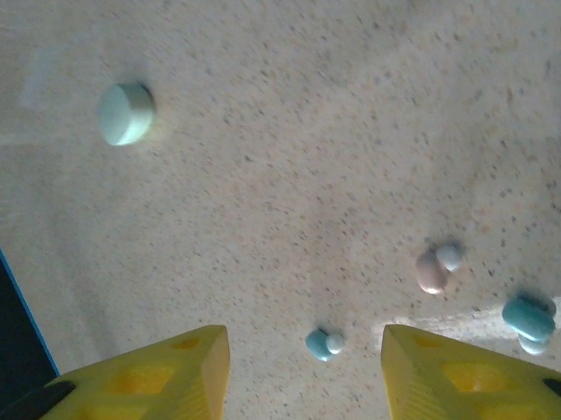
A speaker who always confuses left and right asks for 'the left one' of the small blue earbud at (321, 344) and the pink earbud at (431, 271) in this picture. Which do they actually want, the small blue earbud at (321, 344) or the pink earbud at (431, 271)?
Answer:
The pink earbud
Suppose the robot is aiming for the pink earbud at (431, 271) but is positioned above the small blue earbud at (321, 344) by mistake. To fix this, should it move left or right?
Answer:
Right
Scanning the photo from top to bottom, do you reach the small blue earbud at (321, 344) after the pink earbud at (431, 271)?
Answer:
Yes
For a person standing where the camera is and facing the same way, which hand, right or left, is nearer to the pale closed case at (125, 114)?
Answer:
Left
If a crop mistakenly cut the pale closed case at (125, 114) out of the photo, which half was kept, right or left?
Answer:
Right
